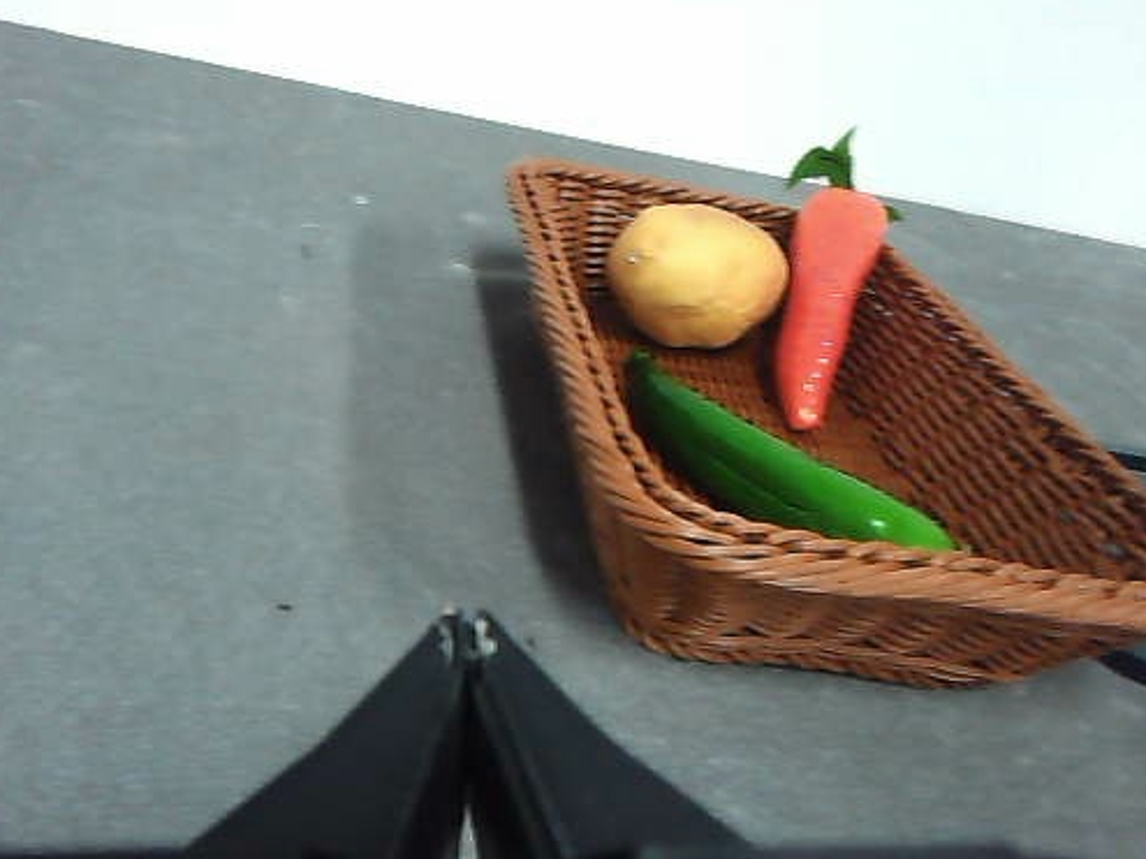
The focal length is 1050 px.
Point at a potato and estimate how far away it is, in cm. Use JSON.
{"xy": [698, 272], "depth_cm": 44.3}
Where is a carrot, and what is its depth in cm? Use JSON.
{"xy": [825, 295], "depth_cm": 46.5}
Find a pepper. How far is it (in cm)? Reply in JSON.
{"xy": [785, 475], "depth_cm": 35.1}
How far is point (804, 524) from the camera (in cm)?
34.4
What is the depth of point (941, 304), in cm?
45.9
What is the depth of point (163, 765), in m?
0.25
